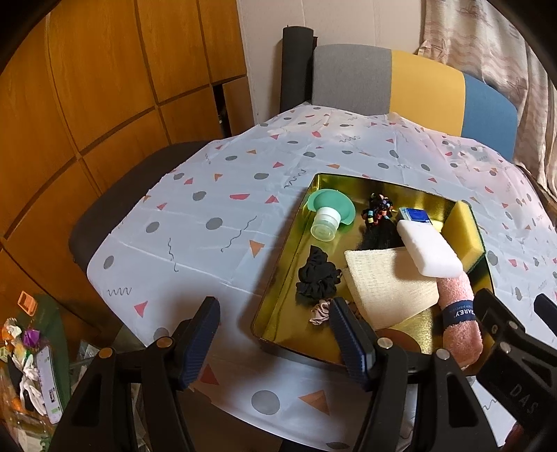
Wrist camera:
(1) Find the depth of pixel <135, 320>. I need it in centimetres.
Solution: Measured from the camera, pixel <135, 320> is 24.5 cm away.
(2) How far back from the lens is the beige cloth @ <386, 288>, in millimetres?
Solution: From where the picture was taken, the beige cloth @ <386, 288> is about 200 mm away.
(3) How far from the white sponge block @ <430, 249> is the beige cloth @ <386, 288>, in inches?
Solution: A straight line from the beige cloth @ <386, 288> to the white sponge block @ <430, 249> would be 2.5 in long.
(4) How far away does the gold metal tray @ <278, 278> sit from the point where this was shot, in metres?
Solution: The gold metal tray @ <278, 278> sits 0.230 m from the camera.
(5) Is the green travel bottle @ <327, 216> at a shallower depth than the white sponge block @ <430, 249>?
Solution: No
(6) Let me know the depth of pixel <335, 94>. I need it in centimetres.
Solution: The z-distance from the camera to pixel <335, 94> is 79.9 cm.
